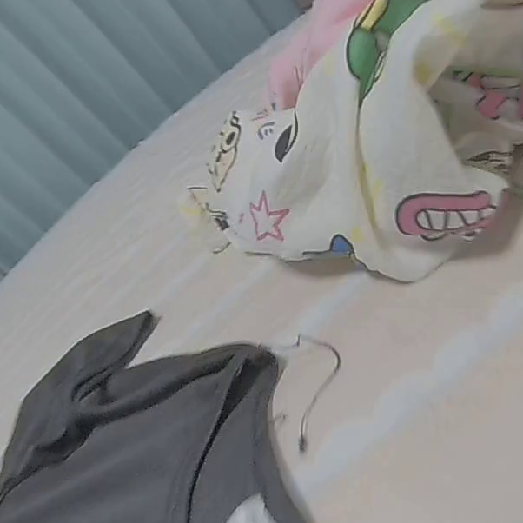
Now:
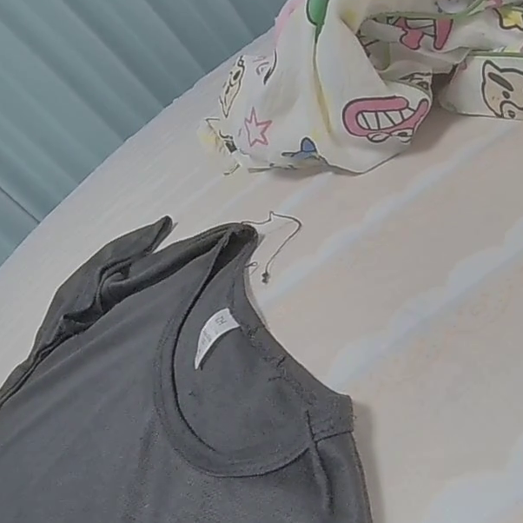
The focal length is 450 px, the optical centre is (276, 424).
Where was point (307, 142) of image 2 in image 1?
[340, 241]
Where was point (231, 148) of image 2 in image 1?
[223, 225]
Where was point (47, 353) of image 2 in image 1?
[17, 483]
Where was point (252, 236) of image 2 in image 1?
[271, 363]
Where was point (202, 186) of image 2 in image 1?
[187, 266]
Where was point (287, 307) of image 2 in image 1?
[343, 501]
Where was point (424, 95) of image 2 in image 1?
[504, 184]
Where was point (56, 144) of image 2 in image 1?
[19, 191]
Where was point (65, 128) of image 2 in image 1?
[28, 174]
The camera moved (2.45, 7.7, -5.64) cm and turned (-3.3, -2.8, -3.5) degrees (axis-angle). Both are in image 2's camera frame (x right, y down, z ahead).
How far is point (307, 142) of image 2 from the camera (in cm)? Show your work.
Same point in image 1: (340, 241)
Lens distortion: too large to triangulate
Depth ≈ 24.3 cm
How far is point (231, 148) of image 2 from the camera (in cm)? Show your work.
Same point in image 1: (223, 225)
Lens distortion: too large to triangulate
Depth ≈ 34.2 cm
